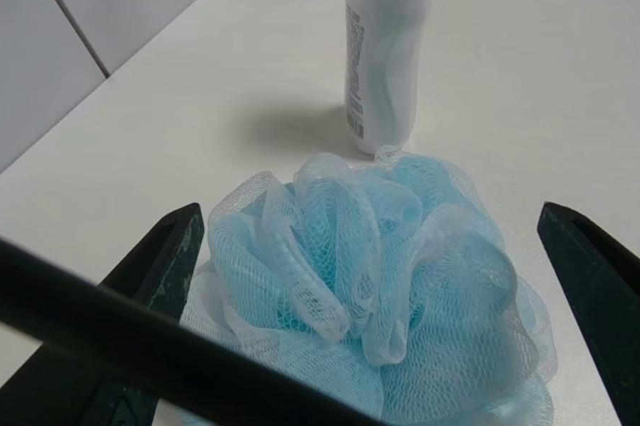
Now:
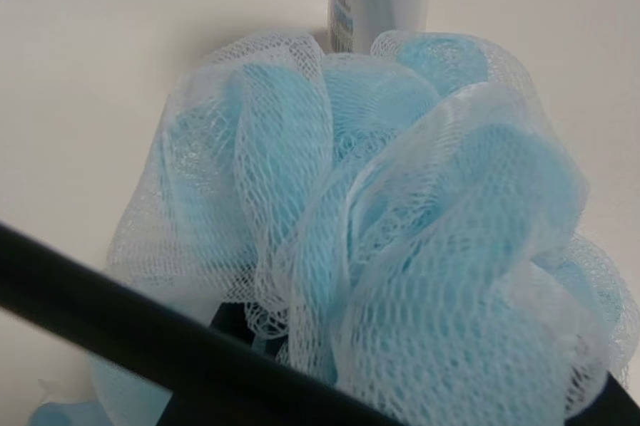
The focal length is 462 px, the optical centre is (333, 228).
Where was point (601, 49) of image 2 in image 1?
[557, 114]
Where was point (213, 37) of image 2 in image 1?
[257, 114]
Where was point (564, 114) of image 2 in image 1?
[527, 165]
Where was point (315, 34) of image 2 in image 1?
[334, 109]
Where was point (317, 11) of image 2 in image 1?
[336, 91]
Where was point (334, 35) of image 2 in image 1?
[349, 114]
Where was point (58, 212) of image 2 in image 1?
hidden
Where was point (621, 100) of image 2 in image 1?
[572, 153]
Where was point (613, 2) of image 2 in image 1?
[566, 76]
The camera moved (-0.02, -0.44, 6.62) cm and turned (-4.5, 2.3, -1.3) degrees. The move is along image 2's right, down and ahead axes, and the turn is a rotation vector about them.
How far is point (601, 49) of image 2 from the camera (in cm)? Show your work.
In image 1: (557, 114)
Lens distortion: small
With the camera's turn undone = (557, 114) rotated by (4.5, -2.3, 1.3) degrees = (542, 82)
Parallax in x = 542 - 601 = -59 px
Pixels from centre = 542 - 333 = 209 px
Depth = (focal length * move right - pixels from centre * move ahead) / parallax = (462 * (-0.02) - 209 * 6.62) / (-59) = (-9.24 - 1383.58) / (-59) = -1392.82 / (-59) = 23.6 cm
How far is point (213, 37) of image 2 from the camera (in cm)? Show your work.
In image 1: (257, 114)
Lens distortion: small
With the camera's turn undone = (257, 114) rotated by (4.5, -2.3, 1.3) degrees = (239, 72)
Parallax in y = 72 - 37 = 35 px
Pixels from centre = 72 - 228 = -156 px
Depth = (focal length * move down - pixels from centre * move ahead) / parallax = (462 * (-0.44) - (-156) * 6.62) / 35 = (-203.28 - (-1032.72)) / 35 = 829.44 / 35 = 23.7 cm
